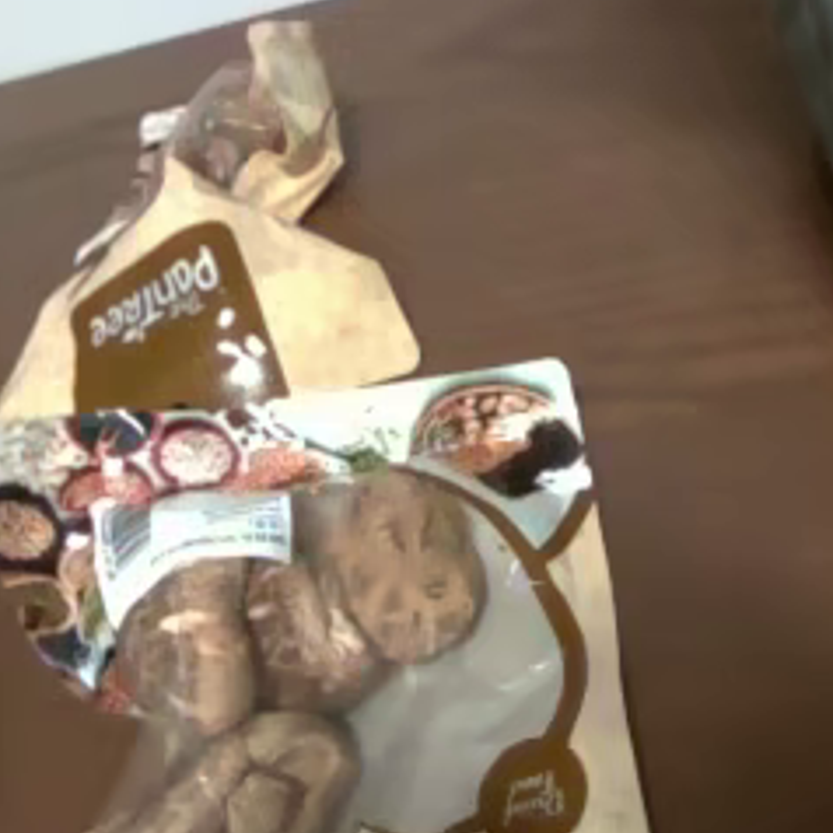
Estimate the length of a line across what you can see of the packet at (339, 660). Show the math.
Actual size ≈ 12.7 cm
Endpoints: (72, 685), (615, 635)
Size in the image = sqrt((615 - 72)^2 + (685 - 635)^2) = 545 px
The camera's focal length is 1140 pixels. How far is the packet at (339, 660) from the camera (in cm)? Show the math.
Depth = focal length * actual size / size in the image = 1140 * 12.7 / 545 = 26.6 cm
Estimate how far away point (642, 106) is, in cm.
46.0
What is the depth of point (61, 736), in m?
0.295
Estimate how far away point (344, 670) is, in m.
0.257
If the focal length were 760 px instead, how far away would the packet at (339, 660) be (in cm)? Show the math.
Depth = focal length * actual size / size in the image = 760 * 12.7 / 545 = 17.7 cm
